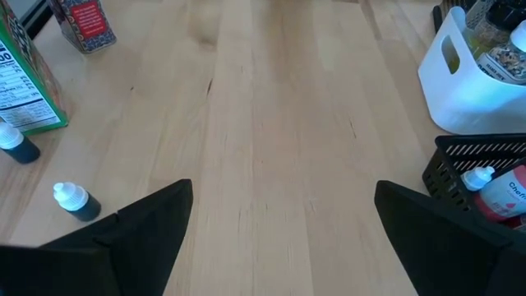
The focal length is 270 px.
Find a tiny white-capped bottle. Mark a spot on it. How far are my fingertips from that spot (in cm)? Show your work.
Where the fingertips would meet: at (287, 192), depth ≈ 10.9 cm
Tiny white-capped bottle: at (475, 178), depth ≈ 23.3 cm
Forward = object depth - fingertip depth = 23.3 - 10.9 = 12.4 cm
Right of the fingertips ≈ 17.8 cm
Down from the fingertips ≈ 0.9 cm
Distance = sqrt(forward^2 + right^2 + down^2) = sqrt(12.4^2 + 17.8^2 + 0.9^2) = 21.7 cm
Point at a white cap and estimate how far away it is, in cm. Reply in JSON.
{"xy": [71, 196], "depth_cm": 19.2}
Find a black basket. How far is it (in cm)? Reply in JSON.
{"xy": [464, 152], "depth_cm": 25.1}
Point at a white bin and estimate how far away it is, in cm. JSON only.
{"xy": [475, 104], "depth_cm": 26.9}
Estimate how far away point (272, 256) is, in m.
0.216
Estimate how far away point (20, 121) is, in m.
0.240
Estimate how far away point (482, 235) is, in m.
0.063
